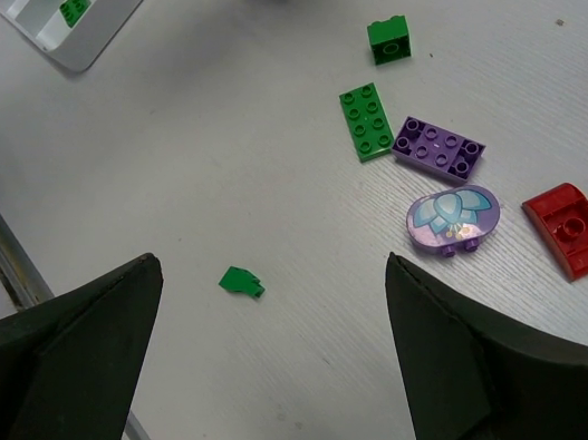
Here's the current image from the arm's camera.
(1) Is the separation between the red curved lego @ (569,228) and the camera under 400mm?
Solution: Yes.
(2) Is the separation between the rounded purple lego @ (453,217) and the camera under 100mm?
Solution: No.
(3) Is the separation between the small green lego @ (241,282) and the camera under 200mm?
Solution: No.
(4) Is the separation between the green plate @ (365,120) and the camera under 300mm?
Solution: No.
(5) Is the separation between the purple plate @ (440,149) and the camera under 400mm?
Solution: Yes.
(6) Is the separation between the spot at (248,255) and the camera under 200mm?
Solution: No.
